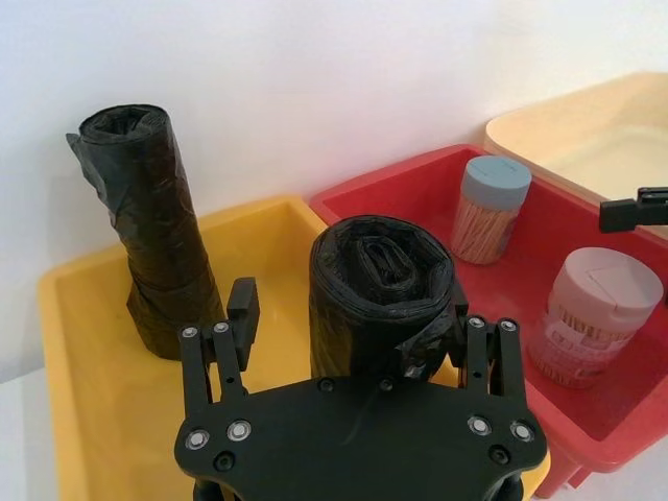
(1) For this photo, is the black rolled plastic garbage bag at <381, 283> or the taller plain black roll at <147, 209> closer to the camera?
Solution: The black rolled plastic garbage bag.
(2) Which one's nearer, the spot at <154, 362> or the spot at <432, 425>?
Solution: The spot at <432, 425>.
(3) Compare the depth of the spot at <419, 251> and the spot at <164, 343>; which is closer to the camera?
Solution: The spot at <419, 251>.
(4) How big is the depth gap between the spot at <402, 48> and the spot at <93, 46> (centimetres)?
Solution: ~10.3 cm.
